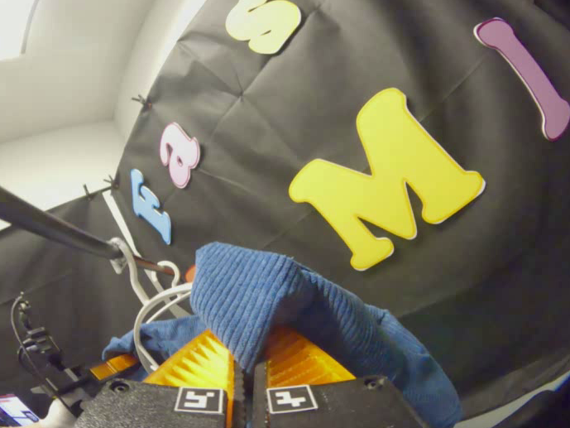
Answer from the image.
In this photo, of the spot at pixel (97,307) and the spot at pixel (412,187), the more distant one is the spot at pixel (97,307).
The distance between the camera and the spot at pixel (259,62) comes out to 600 millimetres.
Along the camera's viewing axis, the spot at pixel (471,170) is 397 millimetres out.
